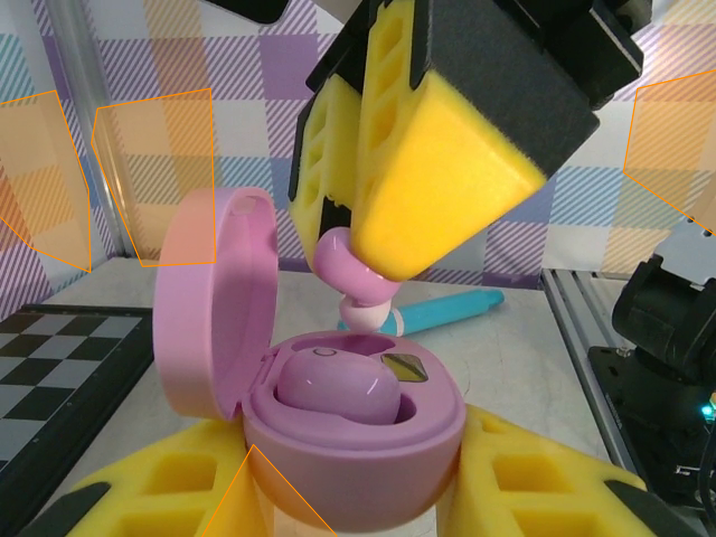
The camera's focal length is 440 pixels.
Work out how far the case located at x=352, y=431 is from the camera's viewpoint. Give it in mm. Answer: Somewhere near 62 millimetres.
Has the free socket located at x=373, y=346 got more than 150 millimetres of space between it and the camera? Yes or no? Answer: No.
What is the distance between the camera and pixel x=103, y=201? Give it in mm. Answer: That's 767 millimetres.
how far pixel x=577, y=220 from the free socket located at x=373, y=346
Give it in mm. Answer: About 653 millimetres.
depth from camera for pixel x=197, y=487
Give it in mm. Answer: Looks like 67 millimetres.
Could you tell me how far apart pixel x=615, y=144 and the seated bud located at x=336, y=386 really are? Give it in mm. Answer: Around 675 millimetres.
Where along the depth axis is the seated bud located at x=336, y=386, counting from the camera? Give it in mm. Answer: 69 millimetres or so.
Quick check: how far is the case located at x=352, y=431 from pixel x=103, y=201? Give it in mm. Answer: My estimate is 841 millimetres.
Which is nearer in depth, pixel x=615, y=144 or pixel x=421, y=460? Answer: I'd say pixel x=421, y=460.
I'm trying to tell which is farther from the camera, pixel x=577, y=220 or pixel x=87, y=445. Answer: It would be pixel x=577, y=220.
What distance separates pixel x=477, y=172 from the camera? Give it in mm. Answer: It's 85 millimetres away.
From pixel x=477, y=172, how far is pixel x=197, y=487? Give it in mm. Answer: 73 millimetres
